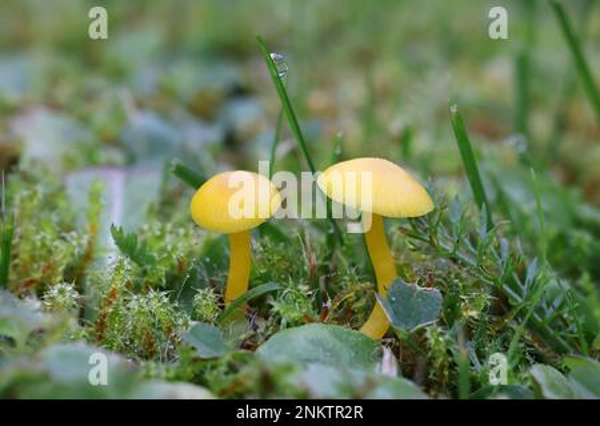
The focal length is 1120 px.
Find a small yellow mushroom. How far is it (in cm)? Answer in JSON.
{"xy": [380, 205], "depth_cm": 22.5}
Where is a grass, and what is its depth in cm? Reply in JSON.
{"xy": [470, 164], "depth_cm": 26.6}
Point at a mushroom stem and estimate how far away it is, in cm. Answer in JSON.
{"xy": [380, 274], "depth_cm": 24.6}
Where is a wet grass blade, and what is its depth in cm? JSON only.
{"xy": [291, 119], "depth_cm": 26.7}
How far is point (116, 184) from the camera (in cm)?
31.7
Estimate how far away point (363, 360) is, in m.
0.231
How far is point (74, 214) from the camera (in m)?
0.297
